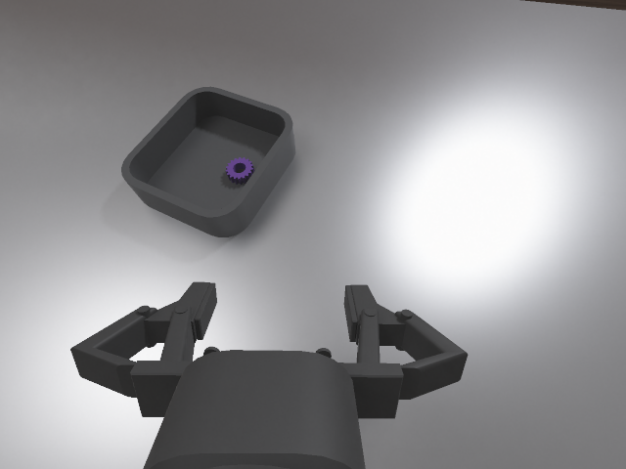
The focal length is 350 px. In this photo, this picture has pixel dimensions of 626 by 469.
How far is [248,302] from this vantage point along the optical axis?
27.3 cm

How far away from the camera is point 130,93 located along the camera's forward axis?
0.396 meters

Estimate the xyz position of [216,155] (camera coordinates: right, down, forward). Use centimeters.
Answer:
(-9.5, -7.7, 34.2)

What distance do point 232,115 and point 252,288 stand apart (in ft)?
0.615

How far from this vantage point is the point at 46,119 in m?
0.381

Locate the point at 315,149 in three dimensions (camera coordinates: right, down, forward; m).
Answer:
(0.002, -0.085, 0.345)

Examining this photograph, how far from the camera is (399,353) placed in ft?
0.821

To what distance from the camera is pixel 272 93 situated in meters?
0.386

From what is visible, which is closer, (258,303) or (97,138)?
(258,303)

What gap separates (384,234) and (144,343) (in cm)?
20.7

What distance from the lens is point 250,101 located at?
33.2 centimetres

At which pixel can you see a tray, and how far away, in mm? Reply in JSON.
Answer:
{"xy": [204, 156], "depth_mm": 342}

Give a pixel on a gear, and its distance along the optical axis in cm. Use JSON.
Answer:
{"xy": [236, 167], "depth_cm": 32.8}

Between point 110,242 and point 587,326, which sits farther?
point 110,242

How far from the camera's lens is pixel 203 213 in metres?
0.273

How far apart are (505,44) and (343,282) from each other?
356mm

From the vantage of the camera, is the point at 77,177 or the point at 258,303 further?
the point at 77,177

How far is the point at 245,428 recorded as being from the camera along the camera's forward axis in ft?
0.257

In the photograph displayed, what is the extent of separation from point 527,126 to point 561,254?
0.141m
